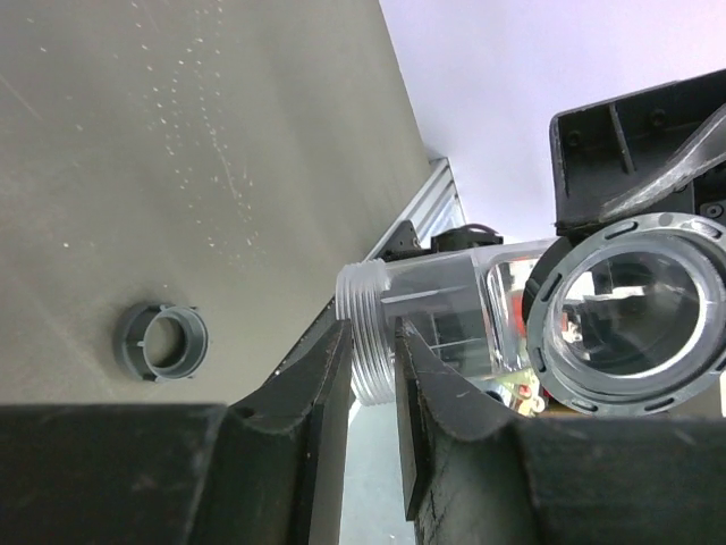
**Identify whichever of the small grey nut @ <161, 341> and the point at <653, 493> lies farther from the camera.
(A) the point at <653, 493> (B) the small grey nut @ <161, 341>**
B

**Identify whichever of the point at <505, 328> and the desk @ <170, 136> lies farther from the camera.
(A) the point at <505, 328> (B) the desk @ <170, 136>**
B

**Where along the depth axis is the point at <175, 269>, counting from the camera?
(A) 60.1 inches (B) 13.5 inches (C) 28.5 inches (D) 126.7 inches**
B

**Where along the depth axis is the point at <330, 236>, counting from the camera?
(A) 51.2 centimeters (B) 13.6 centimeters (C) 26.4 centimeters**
A

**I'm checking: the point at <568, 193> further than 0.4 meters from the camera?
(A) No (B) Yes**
A

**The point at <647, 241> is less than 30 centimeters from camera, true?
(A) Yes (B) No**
A

